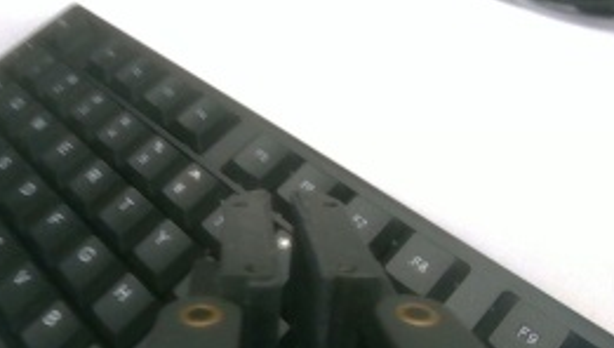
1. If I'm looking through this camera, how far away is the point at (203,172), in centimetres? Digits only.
15.6
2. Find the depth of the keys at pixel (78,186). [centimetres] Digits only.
15.7
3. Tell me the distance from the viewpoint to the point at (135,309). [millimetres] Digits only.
131
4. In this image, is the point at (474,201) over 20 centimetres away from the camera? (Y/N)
N
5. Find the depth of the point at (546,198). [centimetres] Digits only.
17.0
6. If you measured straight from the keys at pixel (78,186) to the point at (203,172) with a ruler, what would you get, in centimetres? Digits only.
4.2
